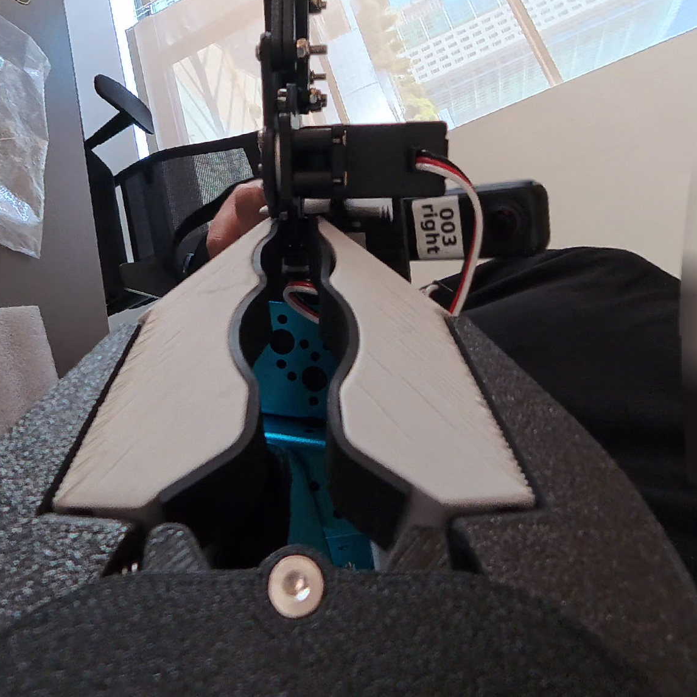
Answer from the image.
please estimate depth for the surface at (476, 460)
0.074 meters
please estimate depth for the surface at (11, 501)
0.064 meters
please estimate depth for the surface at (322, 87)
1.840 meters
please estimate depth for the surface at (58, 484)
0.066 meters
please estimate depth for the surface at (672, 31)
1.466 meters
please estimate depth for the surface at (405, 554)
0.064 meters
